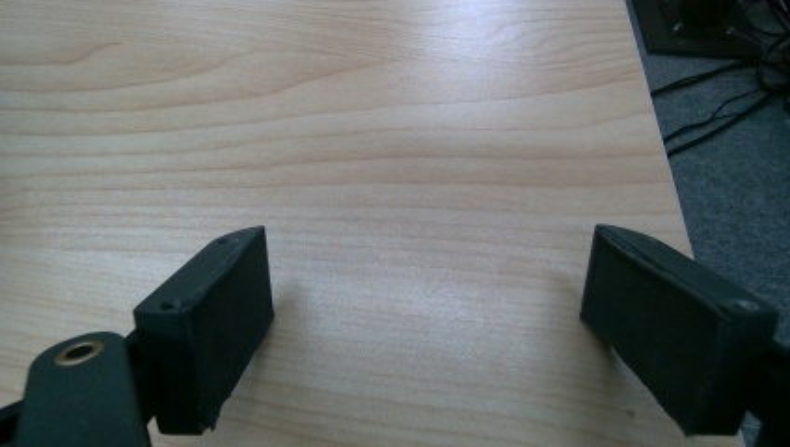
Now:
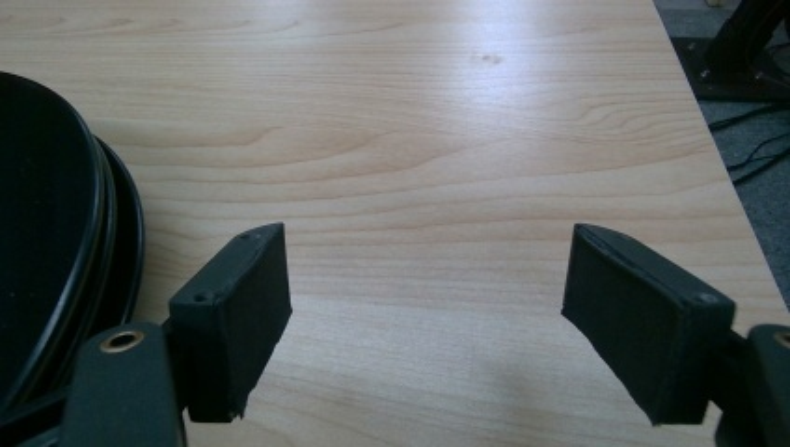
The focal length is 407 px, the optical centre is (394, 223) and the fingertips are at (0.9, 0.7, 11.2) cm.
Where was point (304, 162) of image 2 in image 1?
[139, 87]
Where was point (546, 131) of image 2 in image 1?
[445, 51]
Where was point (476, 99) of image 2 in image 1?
[366, 13]
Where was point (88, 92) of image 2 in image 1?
out of view
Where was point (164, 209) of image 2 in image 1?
out of view
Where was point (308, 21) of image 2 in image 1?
out of view
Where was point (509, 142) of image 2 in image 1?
[398, 64]
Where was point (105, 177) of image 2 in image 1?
out of view
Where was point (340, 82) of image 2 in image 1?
out of view
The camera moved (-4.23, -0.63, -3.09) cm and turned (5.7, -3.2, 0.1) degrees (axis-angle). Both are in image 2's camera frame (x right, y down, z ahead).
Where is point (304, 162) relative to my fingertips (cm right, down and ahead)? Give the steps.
Match in image 1: (139, 87)
Lens distortion: small
Without the rotation = (139, 87) rotated by (-5.7, 3.2, -0.1) degrees = (176, 135)
Disparity in x = 176 − 304 = -128 px
Pixels from centre = 176 − 394 = -218 px
Depth = (focal length × move right − pixels from centre × move ahead) ÷ disparity = (407 × (-4.23) − (-218) × (-3.09)) ÷ (-128) = (-1721.61 − 673.62) ÷ (-128) = -2395.23 ÷ (-128) = 18.7 cm
Right of the camera = (x − centre x) × depth ÷ focal length = (304 − 394) × 18.7 ÷ 407 = -4.1 cm
Down from the camera = (y − centre y) × depth ÷ focal length = (162 − 223) × 18.7 ÷ 407 = -2.8 cm
Offset = (right, down, depth) − fingertips = (-4.1, -2.8, 18.7) − (0.9, 0.7, 11.2) = (-5.0, -3.5, 7.5) cm
Would closing now pinch that exact spot? no
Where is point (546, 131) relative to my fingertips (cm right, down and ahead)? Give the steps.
Match in image 1: (445, 51)
Lens distortion: small
Without the rotation = (445, 51) rotated by (-5.7, 3.2, -0.1) degrees = (466, 96)
Disparity in x = 466 − 546 = -80 px
Pixels from centre = 466 − 394 = 72 px
Depth = (focal length × move right − pixels from centre × move ahead) ÷ disparity = (407 × (-4.23) − 72 × (-3.09)) ÷ (-80) = (-1721.61 − (-222.48)) ÷ (-80) = -1499.13 ÷ (-80) = 18.7 cm
Right of the camera = (x − centre x) × depth ÷ focal length = (546 − 394) × 18.7 ÷ 407 = 7.0 cm
Down from the camera = (y − centre y) × depth ÷ focal length = (131 − 223) × 18.7 ÷ 407 = -4.2 cm
Offset = (right, down, depth) − fingertips = (7.0, -4.2, 18.7) − (0.9, 0.7, 11.2) = (6.1, -4.9, 7.5) cm
Would closing now pinch that exact spot? no
